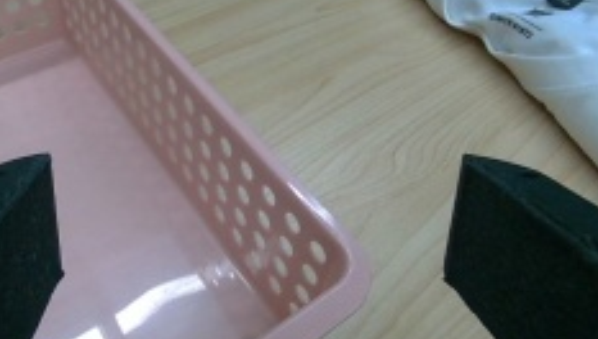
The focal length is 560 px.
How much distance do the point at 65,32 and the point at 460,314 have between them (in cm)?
29.5

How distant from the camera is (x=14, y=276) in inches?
3.08

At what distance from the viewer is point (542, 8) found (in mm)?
377

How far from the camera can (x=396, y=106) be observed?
0.362 m

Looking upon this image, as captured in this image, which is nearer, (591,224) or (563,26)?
(591,224)

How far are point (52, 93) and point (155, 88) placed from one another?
0.334 ft

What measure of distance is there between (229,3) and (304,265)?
0.849 feet

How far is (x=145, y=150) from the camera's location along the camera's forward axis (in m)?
0.310

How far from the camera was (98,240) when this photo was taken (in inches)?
10.63

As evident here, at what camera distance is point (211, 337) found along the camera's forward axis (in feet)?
0.810

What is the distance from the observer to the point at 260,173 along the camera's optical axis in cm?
21.7

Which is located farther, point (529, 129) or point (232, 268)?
point (529, 129)

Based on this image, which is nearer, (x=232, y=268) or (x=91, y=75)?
(x=232, y=268)

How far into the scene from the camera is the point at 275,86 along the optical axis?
36.2 cm

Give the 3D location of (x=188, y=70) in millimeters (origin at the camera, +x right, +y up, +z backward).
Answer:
(-48, 43, -238)

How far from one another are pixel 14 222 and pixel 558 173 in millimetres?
324

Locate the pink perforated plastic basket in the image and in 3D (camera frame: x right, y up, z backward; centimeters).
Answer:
(306, 252), at (0.2, -3.1, -21.2)

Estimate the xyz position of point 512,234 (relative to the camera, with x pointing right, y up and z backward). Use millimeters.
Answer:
(32, -10, -92)
